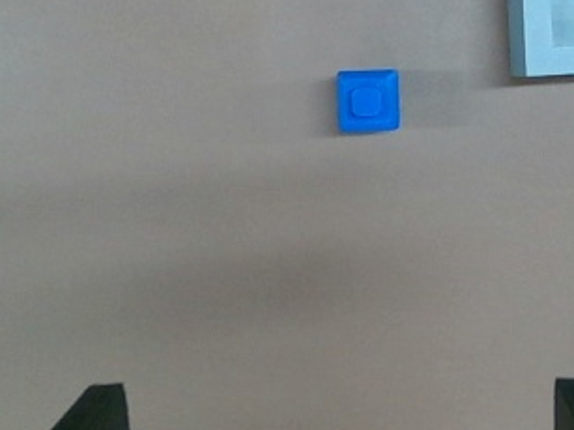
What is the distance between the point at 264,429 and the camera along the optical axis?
26.56 inches

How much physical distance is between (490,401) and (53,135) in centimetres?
44.6

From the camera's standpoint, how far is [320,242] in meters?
0.633

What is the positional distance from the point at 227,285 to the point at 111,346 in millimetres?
119

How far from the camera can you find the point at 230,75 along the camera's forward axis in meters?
0.617

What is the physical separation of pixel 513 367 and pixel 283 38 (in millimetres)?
347

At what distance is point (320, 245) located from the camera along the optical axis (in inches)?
24.94

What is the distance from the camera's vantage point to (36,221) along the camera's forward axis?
0.671 metres

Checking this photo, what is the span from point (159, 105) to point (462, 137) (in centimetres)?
26.0

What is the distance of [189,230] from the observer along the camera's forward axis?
0.650m

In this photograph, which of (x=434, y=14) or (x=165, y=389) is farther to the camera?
(x=165, y=389)

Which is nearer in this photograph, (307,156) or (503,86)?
(503,86)

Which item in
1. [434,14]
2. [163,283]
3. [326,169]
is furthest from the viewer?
[163,283]

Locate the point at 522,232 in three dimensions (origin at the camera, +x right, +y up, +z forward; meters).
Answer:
(0.201, -0.016, 0.602)

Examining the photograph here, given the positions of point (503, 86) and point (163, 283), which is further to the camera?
point (163, 283)

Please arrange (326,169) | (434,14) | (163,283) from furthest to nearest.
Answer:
(163,283) > (326,169) > (434,14)

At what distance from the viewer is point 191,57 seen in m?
0.620

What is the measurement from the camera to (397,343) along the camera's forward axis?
639 mm

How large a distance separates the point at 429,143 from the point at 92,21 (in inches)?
12.00

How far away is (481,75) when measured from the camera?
0.582 m

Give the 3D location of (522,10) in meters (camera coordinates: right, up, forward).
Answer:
(0.174, 0.151, 0.504)

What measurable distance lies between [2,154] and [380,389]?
1.274 feet

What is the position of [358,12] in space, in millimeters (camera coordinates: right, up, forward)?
(59, 170, 589)
